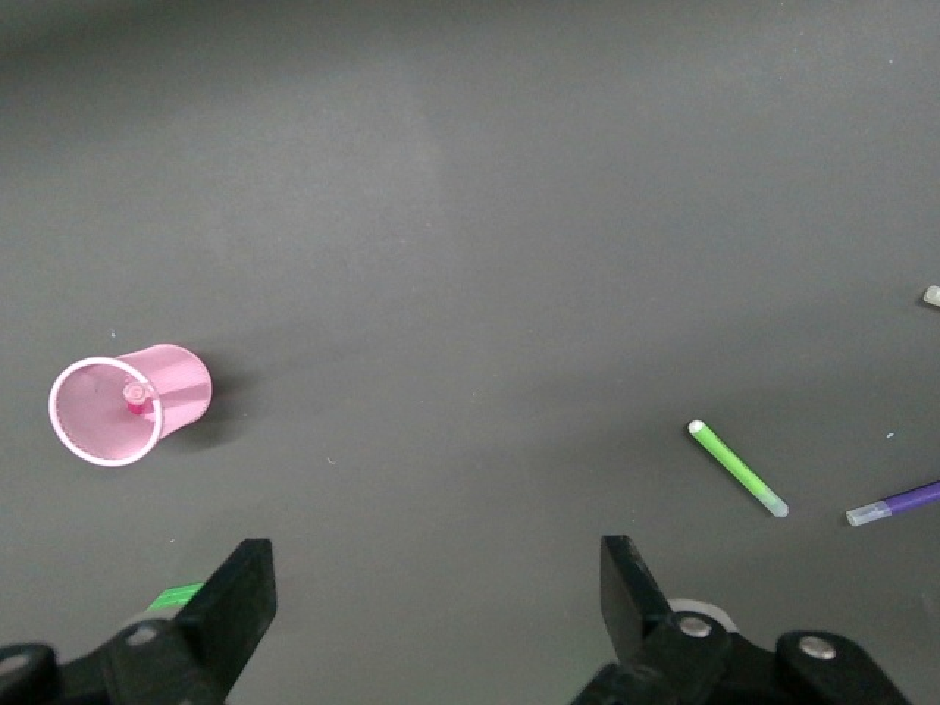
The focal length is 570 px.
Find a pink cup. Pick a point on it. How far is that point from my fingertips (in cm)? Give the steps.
Where the fingertips would meet: at (438, 574), depth: about 16.4 cm
Pink cup: at (112, 404), depth: about 51.1 cm
Forward = object depth - fingertip depth = 51.1 - 16.4 = 34.7 cm
Right of the fingertips: about -31.8 cm
Down from the fingertips: about -2.1 cm
Distance = sqrt(forward^2 + right^2 + down^2) = sqrt(34.7^2 + (-31.8)^2 + (-2.1)^2) = 47.1 cm
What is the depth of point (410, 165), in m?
0.507
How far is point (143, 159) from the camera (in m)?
0.510
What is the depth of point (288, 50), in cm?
49.1
